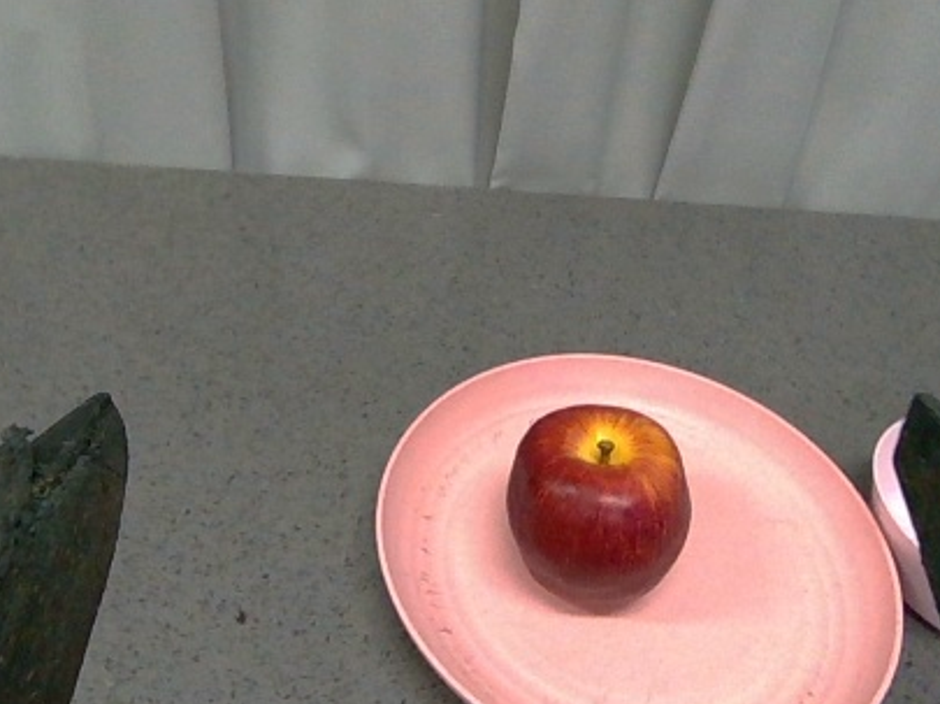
Q1. Is the apple at 595,491 on the gripper's right or left side?
A1. right

Q2. From the wrist cam's point of view, where is the plate at 750,665 relative to the gripper's aim, horizontally and vertically?
A2. right by 12.8 centimetres, down by 27.0 centimetres

Q3. How far should the fingers shift up or down, in the wrist frame, to be in line with the apple at 595,491?
A3. down by 19.5 centimetres

Q4. how far is the plate at 750,665 in front of gripper along the direction its pointing
A4. 16.5 centimetres

